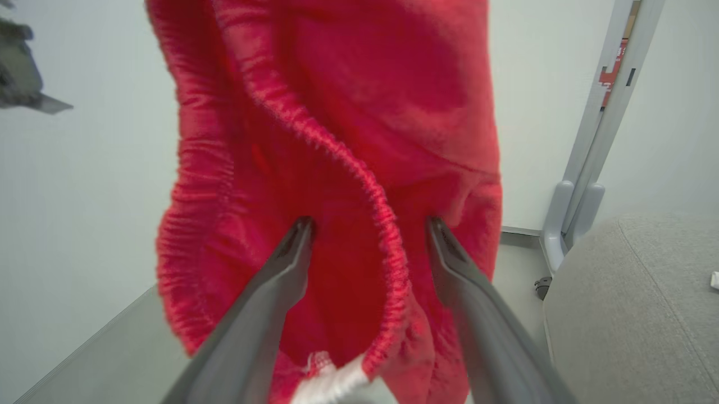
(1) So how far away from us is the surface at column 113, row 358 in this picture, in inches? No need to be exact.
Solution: 24 in.
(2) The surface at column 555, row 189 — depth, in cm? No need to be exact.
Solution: 68 cm.
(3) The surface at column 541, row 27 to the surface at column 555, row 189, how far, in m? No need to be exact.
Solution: 0.37 m.
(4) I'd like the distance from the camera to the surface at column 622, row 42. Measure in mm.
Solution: 520 mm.
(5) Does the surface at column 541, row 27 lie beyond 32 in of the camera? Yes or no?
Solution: No.
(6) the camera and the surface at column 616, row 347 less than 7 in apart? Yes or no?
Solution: No.
